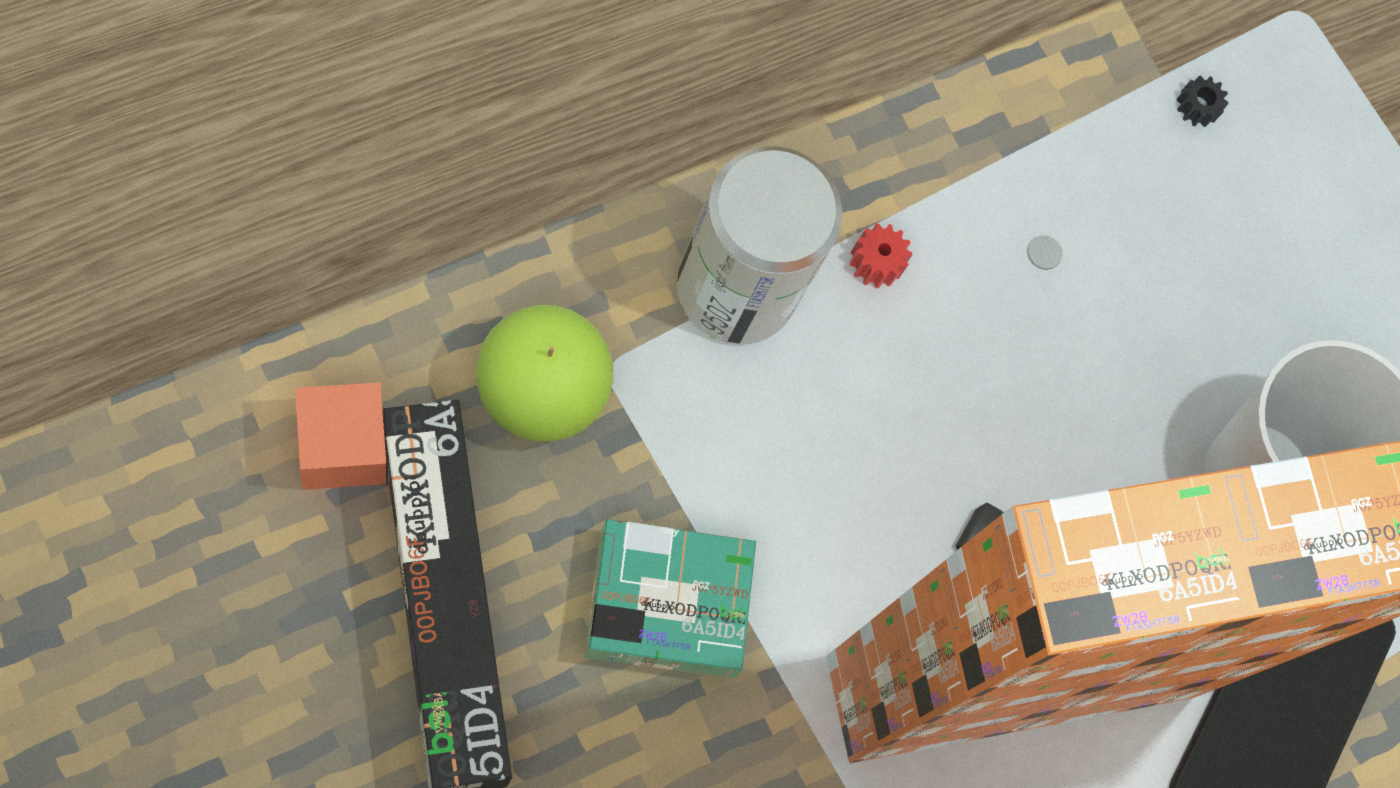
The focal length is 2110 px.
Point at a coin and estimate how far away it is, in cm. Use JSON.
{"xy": [1044, 252], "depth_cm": 117.0}
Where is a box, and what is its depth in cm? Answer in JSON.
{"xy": [1126, 601], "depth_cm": 76.7}
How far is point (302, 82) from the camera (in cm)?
194.9
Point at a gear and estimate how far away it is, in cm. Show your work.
Pixel: (880, 255)
Endpoints: (863, 280), (898, 231)
Size in the image = sqrt((898 - 863)**2 + (280 - 231)**2) = 60 px
True size ~ 3.2 cm
Depth = focal length * true size / size in the image = 2110 * 3.2 / 60 = 112.5 cm
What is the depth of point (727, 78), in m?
2.014
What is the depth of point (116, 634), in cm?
104.0
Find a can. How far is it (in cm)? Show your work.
Pixel: (758, 244)
Endpoints: (699, 217), (815, 275)
Size in the image = sqrt((815 - 699)**2 + (275 - 217)**2) = 130 px
True size ~ 6.3 cm
Depth = focal length * true size / size in the image = 2110 * 6.3 / 130 = 102.3 cm
